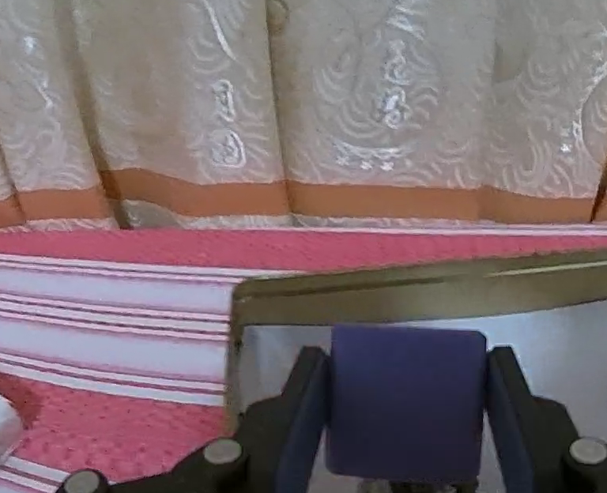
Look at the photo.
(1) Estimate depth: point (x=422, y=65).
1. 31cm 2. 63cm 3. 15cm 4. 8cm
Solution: 1
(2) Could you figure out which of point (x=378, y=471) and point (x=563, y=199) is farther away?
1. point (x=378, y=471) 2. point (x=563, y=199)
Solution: 2
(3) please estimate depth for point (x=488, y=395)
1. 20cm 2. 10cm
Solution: 2
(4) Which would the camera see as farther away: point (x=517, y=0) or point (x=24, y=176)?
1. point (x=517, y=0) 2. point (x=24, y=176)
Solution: 2
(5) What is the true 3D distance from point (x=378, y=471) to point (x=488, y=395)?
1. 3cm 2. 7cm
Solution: 1
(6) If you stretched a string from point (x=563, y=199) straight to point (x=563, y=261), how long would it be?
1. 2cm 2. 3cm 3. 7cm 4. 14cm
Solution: 4
